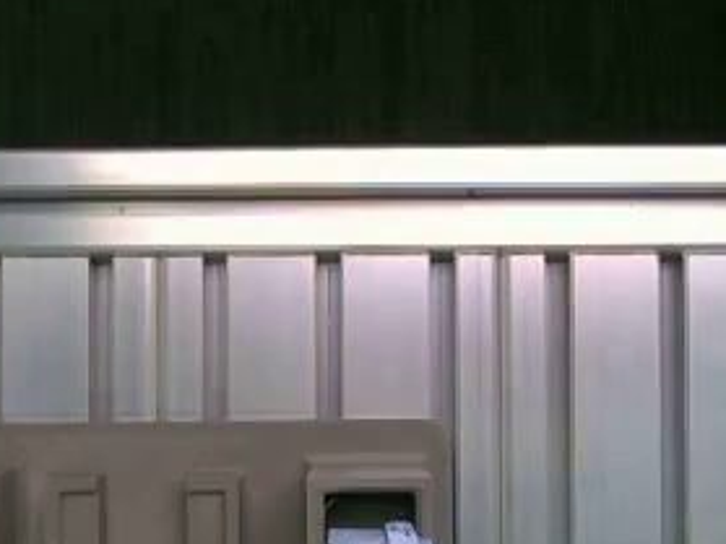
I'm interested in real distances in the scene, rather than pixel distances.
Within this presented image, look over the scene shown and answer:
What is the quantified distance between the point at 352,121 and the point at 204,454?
82.5 cm

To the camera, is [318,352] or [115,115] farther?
[115,115]

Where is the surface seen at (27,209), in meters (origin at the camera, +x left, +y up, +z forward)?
(0.117, 0.022, 0.357)

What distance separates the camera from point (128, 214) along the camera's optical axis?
357 mm

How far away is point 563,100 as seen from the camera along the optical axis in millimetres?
1142

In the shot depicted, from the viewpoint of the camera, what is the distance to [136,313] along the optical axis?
1.164 ft

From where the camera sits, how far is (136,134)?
3.712ft

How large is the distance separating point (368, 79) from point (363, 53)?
29 mm

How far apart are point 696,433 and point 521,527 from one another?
0.068 metres

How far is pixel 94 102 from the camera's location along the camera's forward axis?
1.132 metres

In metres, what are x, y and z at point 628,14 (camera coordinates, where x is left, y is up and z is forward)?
(-0.292, 0.283, 1.151)

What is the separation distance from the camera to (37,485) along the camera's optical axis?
339 millimetres

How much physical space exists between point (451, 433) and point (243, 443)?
71 millimetres

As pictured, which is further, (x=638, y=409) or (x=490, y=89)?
(x=490, y=89)

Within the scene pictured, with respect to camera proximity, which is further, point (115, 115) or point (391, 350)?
point (115, 115)

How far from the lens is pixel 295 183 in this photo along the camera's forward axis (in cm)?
35.7

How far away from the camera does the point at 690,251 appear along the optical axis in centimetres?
36.0

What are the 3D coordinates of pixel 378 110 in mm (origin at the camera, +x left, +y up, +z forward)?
(-17, 176, 1137)

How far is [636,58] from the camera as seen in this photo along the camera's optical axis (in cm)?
114.7

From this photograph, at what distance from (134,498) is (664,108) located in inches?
36.85

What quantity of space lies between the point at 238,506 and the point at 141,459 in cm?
3.6
